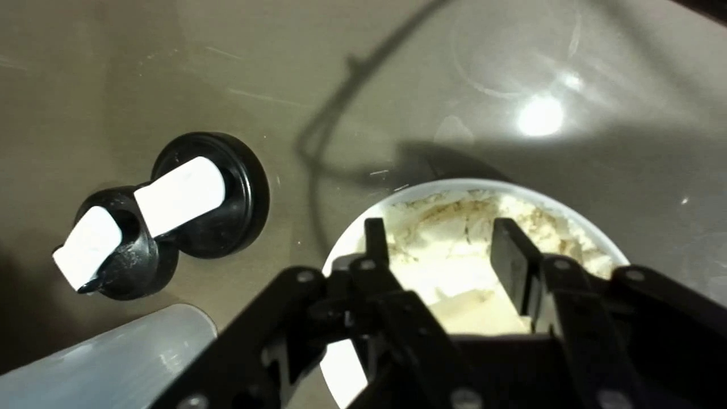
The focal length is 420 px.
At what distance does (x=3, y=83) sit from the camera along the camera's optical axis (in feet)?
1.280

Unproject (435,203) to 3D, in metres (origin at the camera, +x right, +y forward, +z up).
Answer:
(0.034, 0.203, 0.001)

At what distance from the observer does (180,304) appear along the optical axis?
13.83 inches

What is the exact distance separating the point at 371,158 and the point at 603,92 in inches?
5.54

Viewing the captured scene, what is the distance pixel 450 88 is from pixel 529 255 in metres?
0.152

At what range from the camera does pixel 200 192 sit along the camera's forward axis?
27.3 centimetres

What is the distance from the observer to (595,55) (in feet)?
0.756

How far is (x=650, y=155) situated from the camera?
228 millimetres

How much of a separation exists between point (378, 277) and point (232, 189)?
0.641 ft

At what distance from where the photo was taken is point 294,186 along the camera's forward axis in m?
0.303

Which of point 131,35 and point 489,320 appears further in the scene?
point 131,35

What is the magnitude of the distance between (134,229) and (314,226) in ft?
0.462

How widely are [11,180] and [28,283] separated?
102mm

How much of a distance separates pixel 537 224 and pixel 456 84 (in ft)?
0.354

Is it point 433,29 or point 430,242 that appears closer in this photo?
point 430,242

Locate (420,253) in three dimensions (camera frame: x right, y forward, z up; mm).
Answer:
(27, 208, -24)

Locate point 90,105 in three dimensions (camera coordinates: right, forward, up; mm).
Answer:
(-237, 358, 85)

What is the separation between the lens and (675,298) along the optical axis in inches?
4.23

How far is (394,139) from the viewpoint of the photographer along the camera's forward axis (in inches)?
10.79

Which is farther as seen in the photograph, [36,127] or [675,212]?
[36,127]

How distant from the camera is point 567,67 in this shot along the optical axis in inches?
9.28

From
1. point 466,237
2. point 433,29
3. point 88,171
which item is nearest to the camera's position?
point 466,237

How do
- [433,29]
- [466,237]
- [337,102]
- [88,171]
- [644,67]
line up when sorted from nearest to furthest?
1. [466,237]
2. [644,67]
3. [433,29]
4. [337,102]
5. [88,171]
